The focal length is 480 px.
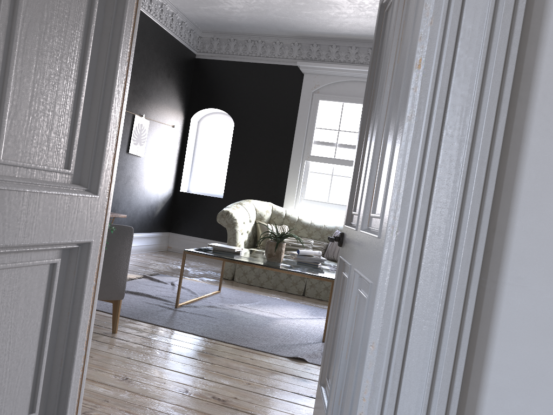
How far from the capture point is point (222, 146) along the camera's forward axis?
343 inches

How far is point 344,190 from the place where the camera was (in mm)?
7746

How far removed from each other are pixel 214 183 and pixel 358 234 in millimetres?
6865

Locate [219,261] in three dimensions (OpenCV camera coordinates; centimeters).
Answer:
(-97, 76, 818)

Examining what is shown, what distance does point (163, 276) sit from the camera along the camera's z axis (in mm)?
6017

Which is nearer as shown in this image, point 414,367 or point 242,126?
point 414,367

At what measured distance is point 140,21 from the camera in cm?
677

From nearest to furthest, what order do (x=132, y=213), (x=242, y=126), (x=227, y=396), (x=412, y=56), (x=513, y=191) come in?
(x=513, y=191) < (x=412, y=56) < (x=227, y=396) < (x=132, y=213) < (x=242, y=126)

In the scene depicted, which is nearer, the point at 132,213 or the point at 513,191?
the point at 513,191

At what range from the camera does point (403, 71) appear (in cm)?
180

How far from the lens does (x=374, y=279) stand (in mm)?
1631

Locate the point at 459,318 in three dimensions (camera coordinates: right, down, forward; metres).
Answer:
(0.30, 0.17, 0.79)

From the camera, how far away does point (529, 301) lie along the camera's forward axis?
0.81 m

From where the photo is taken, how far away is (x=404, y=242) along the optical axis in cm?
84

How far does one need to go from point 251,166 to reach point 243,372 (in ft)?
17.7

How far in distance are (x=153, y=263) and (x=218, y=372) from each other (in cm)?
412

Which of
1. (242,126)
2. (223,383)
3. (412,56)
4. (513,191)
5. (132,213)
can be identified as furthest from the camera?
(242,126)

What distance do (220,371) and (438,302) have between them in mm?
2511

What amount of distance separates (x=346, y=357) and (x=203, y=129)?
7.34 metres

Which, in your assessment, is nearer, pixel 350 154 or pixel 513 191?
pixel 513 191

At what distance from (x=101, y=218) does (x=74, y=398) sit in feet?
2.24

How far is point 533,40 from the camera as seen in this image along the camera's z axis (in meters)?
0.81

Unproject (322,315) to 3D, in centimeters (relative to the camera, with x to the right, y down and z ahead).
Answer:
(50, 107, 519)
